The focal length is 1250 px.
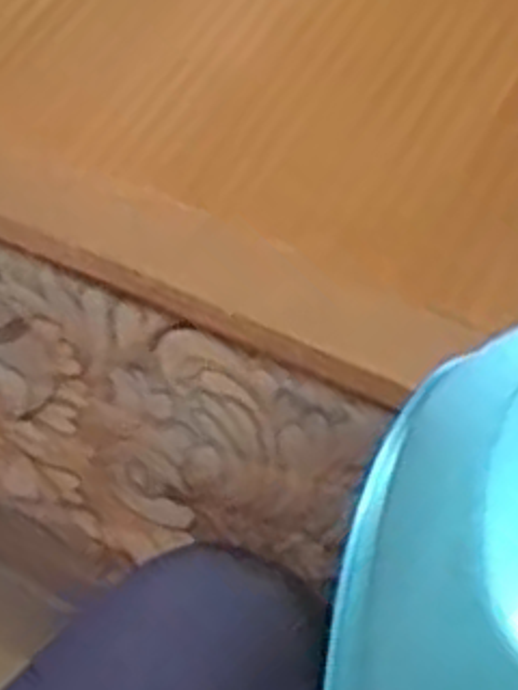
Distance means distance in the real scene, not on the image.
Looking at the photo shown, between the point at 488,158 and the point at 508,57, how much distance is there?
2.73 inches

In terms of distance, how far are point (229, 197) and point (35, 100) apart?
0.14 m

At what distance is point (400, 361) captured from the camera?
58.2 cm

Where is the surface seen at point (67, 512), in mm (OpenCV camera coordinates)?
(-102, 88, 709)

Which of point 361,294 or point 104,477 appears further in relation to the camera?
point 104,477

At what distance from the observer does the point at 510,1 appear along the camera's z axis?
0.68m

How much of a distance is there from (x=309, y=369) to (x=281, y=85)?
174 mm

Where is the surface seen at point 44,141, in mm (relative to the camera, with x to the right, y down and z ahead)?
(-115, -110, 680)

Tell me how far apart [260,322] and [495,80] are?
0.19 meters

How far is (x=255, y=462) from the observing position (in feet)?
2.07

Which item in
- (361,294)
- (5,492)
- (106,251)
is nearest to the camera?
(361,294)

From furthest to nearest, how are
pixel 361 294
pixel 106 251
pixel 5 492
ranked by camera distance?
pixel 5 492 > pixel 106 251 > pixel 361 294

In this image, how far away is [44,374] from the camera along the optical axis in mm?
692

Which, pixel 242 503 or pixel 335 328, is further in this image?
pixel 242 503

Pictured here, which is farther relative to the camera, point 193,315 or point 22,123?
point 22,123

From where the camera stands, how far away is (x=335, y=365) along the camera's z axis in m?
0.59

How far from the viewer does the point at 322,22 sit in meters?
0.69

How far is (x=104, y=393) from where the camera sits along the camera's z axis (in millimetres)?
675

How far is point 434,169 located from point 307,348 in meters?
0.12

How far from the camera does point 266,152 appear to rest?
2.128 feet

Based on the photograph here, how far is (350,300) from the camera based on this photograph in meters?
0.58

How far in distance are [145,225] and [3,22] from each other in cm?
18.1

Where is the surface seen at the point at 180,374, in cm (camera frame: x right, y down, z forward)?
(-3.9, 1.4, 64.1)
